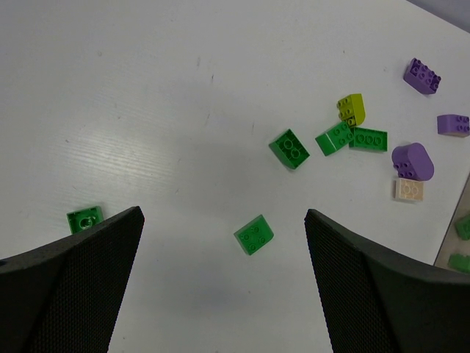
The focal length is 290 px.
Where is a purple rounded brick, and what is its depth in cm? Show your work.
Position in the image: (413, 165)
Opposite edges: (408, 145), (417, 180)
Apparent size = sqrt((417 - 408)**2 + (180 - 145)**2) = 36 px
True size ~ 5.7 cm
Depth = focal length * true size / apparent size = 290 * 5.7 / 36 = 45.9 cm
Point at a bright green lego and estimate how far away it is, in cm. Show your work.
Position in the image: (255, 234)
Opposite edges: (241, 245), (268, 225)
Apparent size = sqrt((268 - 241)**2 + (245 - 225)**2) = 34 px
True size ~ 4.4 cm
Depth = focal length * true size / apparent size = 290 * 4.4 / 34 = 37.5 cm
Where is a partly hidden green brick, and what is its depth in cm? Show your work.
Position in the image: (336, 137)
Opposite edges: (320, 148), (349, 130)
Apparent size = sqrt((349 - 320)**2 + (148 - 130)**2) = 34 px
True size ~ 5.1 cm
Depth = focal length * true size / apparent size = 290 * 5.1 / 34 = 43.5 cm
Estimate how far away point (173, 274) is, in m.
0.353
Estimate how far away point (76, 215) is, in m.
0.314
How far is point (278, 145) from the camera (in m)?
0.394
